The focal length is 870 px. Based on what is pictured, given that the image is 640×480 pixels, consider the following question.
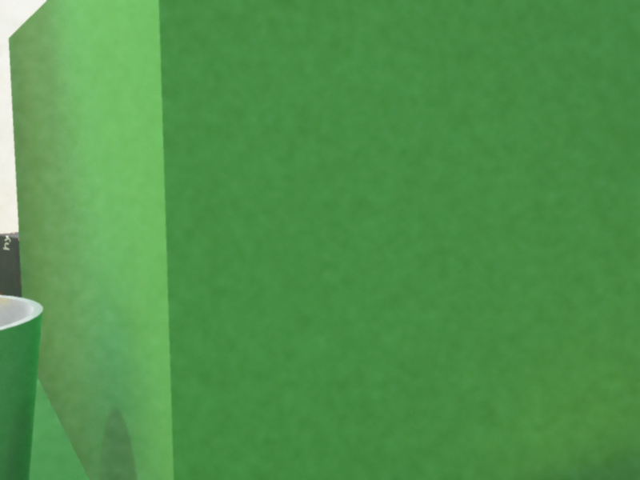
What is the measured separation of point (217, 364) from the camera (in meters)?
0.256

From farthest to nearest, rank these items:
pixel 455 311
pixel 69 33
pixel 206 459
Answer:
pixel 69 33, pixel 455 311, pixel 206 459

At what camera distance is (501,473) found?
1.001 feet

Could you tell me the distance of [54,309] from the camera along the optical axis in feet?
1.533

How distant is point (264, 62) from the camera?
0.251 meters

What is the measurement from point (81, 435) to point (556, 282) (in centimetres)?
23.3

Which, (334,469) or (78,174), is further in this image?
(78,174)

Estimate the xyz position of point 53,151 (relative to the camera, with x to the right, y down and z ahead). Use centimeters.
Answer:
(-13.3, -4.4, 43.4)

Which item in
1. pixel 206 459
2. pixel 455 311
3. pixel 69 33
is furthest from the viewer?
pixel 69 33

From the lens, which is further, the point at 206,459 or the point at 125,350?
the point at 125,350

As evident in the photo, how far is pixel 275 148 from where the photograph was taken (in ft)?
0.840

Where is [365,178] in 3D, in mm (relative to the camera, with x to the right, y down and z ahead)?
(14, -19, 270)

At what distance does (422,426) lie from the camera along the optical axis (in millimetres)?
289

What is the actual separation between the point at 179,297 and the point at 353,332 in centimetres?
5.8

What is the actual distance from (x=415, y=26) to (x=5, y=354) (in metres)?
0.162

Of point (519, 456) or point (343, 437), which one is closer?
point (343, 437)

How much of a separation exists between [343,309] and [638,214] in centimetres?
12.3

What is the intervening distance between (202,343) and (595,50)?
0.169 m

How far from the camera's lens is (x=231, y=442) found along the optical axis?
260 mm

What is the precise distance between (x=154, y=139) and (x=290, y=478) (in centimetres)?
11.2

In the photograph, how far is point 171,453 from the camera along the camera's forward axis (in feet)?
0.835

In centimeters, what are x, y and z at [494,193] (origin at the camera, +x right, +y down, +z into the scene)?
(5.8, -1.6, 29.1)

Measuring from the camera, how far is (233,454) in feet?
0.857
